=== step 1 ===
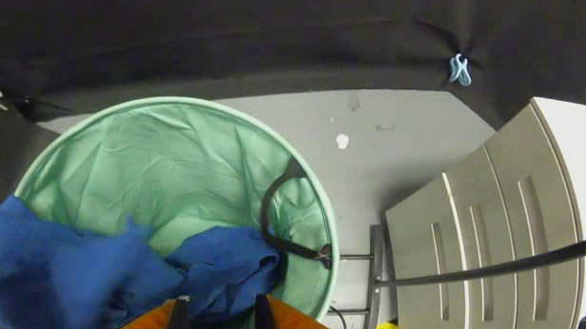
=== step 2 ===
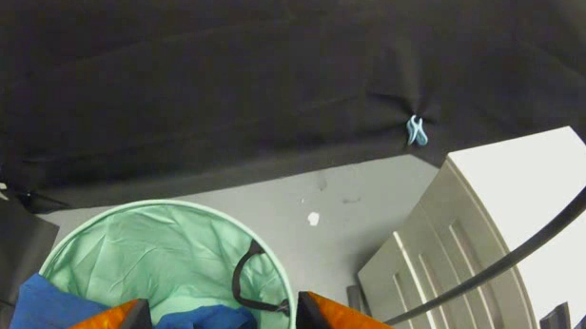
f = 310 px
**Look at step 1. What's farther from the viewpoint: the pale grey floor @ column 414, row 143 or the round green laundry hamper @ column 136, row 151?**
The pale grey floor, by depth.

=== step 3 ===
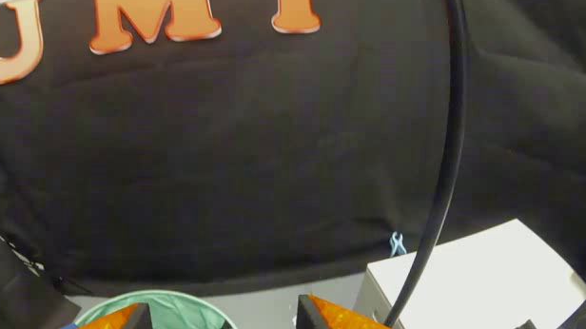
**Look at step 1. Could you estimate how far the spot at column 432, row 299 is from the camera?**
Roughly 21.8 inches.

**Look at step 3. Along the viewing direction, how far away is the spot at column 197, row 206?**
That's 41.3 inches.

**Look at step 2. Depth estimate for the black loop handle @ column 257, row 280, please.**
Roughly 19.1 inches from the viewpoint.

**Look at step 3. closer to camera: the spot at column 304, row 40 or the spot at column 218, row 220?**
Should be the spot at column 304, row 40.

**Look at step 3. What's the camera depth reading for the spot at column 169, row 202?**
Looks like 39.3 inches.

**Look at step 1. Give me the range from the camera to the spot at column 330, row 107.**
It's roughly 42.1 inches from the lens.

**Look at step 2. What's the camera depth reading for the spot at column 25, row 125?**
I'd say 24.1 inches.

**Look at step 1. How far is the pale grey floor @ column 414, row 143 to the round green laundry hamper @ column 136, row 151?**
That's roughly 36.1 inches.

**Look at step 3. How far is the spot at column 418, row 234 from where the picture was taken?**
About 60.1 inches from the camera.

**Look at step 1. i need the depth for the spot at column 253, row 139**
I'd estimate 15.9 inches.

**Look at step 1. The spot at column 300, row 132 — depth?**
About 39.3 inches.

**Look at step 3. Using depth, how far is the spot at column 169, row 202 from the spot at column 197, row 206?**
Best guess: 4.2 inches.

